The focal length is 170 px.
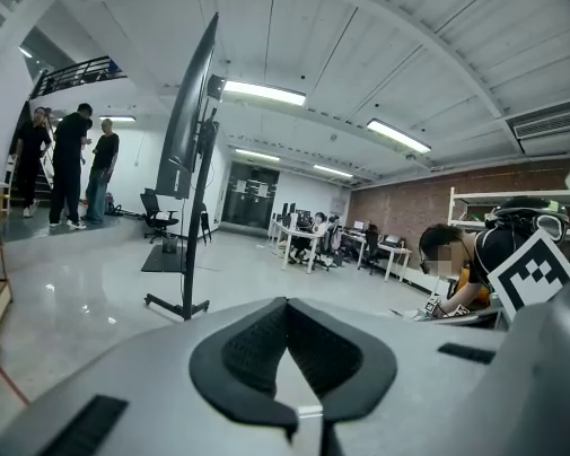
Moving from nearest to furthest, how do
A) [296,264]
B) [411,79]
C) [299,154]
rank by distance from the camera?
[411,79], [296,264], [299,154]

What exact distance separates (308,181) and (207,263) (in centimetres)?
407.4

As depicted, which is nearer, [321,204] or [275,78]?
[275,78]

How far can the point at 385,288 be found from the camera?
2963 millimetres

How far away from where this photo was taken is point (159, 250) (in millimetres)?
1028

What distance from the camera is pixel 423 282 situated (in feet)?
9.730

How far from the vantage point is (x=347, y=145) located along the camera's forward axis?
11.552 feet

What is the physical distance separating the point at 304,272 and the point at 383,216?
3.143 metres

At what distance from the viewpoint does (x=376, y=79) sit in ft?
4.911

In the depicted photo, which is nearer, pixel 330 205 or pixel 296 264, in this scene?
pixel 296 264

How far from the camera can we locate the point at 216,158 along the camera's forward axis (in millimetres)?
3861

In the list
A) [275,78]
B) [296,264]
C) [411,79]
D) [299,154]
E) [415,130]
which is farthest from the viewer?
[299,154]

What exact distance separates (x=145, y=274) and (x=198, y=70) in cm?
217.7

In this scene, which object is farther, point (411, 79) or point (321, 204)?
point (321, 204)

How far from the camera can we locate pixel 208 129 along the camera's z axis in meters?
0.796

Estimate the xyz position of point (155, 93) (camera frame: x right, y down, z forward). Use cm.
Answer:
(-238.1, -240.9, 209.5)

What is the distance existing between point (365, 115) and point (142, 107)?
4.682 meters

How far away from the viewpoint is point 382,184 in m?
4.713

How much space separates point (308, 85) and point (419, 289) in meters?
4.368

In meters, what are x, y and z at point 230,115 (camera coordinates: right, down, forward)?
(-1.143, -2.336, 3.041)

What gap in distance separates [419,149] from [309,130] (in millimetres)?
2140

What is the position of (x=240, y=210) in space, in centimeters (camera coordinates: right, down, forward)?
(-137.2, -53.9, 517.8)

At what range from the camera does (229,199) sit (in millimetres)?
5093
